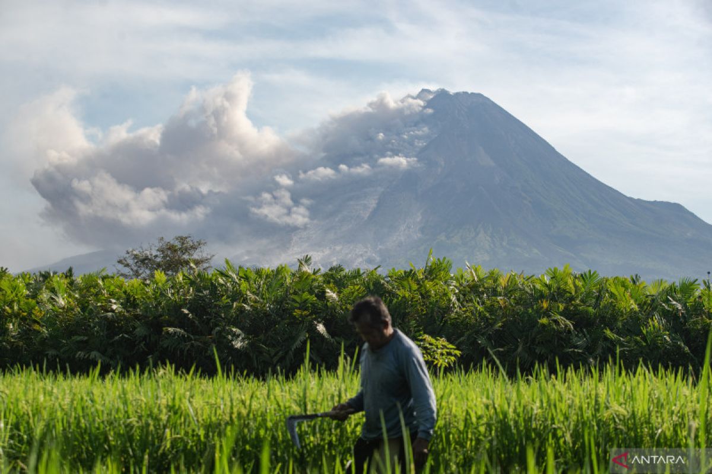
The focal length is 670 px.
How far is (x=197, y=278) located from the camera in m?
10.2

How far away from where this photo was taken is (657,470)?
14.1 feet

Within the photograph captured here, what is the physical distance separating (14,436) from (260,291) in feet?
15.1

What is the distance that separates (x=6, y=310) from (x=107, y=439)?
20.5 ft

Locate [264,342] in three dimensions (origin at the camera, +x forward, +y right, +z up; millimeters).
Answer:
(9375, -1270, -1468)

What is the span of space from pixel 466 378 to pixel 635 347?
313 cm

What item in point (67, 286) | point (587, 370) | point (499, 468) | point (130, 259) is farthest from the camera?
point (130, 259)

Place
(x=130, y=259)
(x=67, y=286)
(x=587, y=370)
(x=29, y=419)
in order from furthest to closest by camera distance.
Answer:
(x=130, y=259), (x=67, y=286), (x=587, y=370), (x=29, y=419)

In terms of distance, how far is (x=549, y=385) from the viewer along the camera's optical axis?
19.6ft

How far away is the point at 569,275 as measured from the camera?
10227 millimetres

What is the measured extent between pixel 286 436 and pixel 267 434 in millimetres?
141

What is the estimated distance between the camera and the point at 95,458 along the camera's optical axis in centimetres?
505

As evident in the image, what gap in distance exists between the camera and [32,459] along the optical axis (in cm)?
335

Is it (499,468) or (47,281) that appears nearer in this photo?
(499,468)

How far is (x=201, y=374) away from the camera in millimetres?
9477

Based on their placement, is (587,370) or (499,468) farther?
(587,370)

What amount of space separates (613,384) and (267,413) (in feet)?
9.65

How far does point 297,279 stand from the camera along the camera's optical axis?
993 cm

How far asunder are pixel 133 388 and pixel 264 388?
1.25m

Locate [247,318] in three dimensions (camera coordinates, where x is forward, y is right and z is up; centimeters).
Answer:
(949, -154, -115)

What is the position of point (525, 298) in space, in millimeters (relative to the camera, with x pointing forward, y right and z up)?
(9820, 2482, -905)

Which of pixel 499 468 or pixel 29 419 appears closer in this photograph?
pixel 499 468

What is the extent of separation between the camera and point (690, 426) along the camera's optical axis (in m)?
4.70
